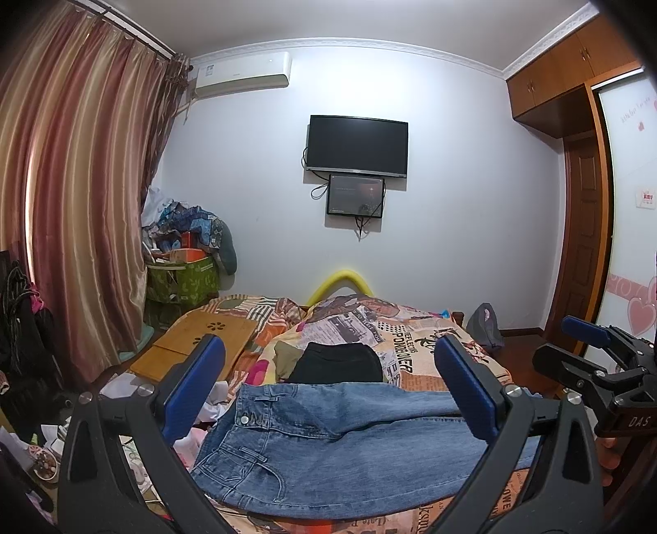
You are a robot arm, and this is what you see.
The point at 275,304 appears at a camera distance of 1315 mm.
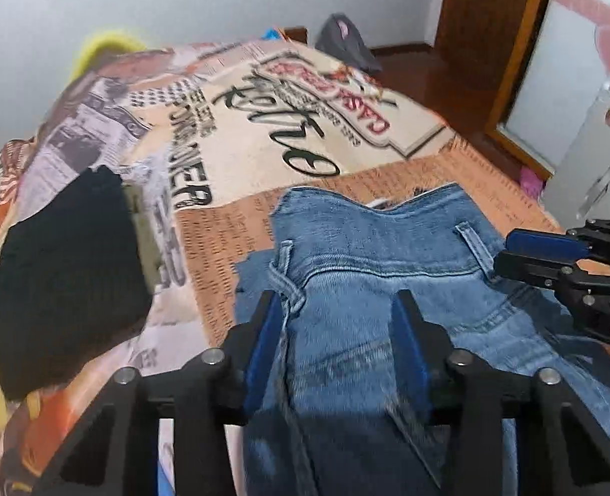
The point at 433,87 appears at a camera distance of 1470 mm.
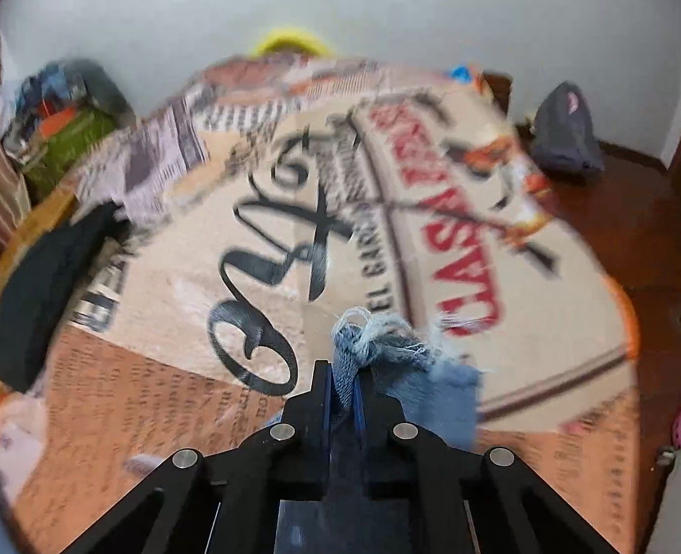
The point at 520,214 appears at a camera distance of 202 mm.
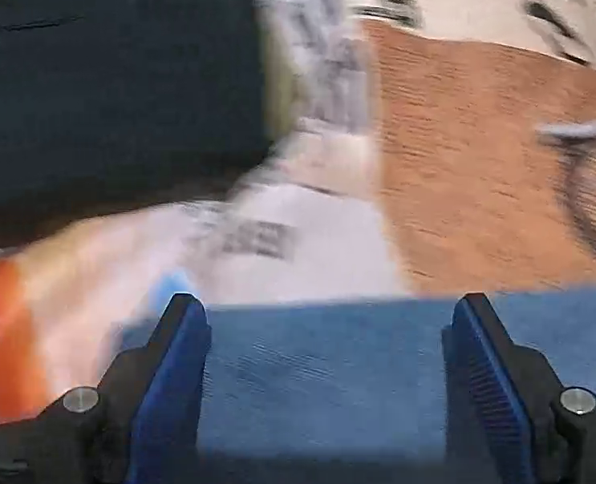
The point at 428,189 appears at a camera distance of 216 mm.
